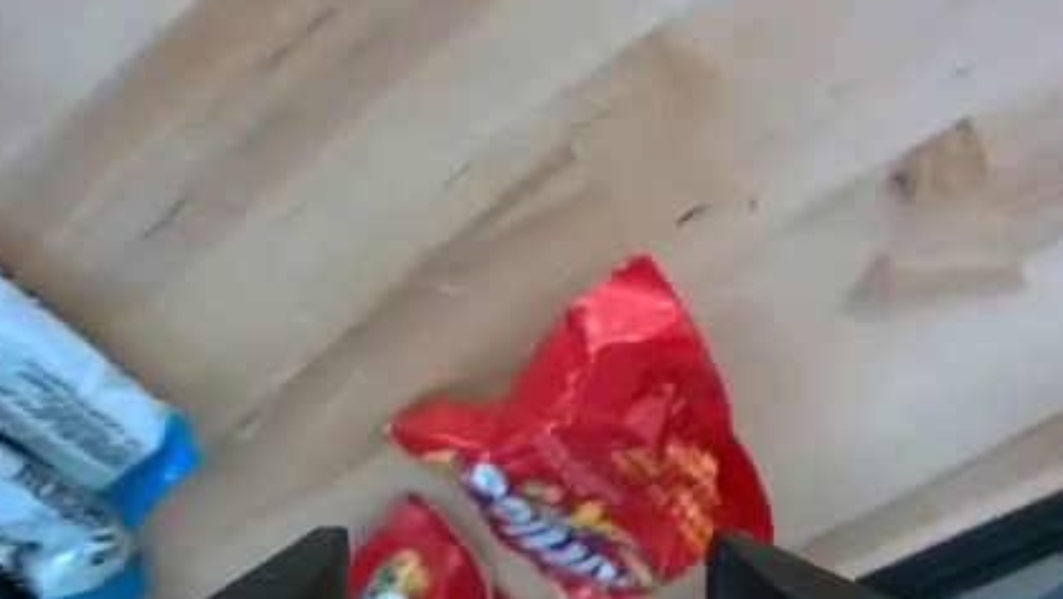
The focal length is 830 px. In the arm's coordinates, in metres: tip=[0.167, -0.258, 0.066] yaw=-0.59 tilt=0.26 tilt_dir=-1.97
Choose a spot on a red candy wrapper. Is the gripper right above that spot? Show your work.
Red candy wrapper: at (597, 463)
Going straight down, the gripper lands at: (489, 320)
Gap right in the picture ≈ 0.019 m
Gap up in the picture ≈ -0.017 m
Picture right, in the arm's axes = (cos(yaw), sin(yaw)) = (cos(-0.59), sin(-0.59)) = (0.831, -0.556)
Picture up, in the arm's axes = (-sin(yaw), cos(yaw)) = (0.556, 0.831)
Move = gap right × picture right + gap up × picture up = 0.019 × (0.831, -0.556) + (-0.017) × (0.556, 0.831) = (0.006, -0.025) m
New position = tip + move = (0.167, -0.258) + (0.006, -0.025) = (0.173, -0.283) m
Length of the move = √(0.006² + (-0.025)²) = 0.026 m
Lined up (within 0.02 m)? 0.026 ≥ 0.02, so no
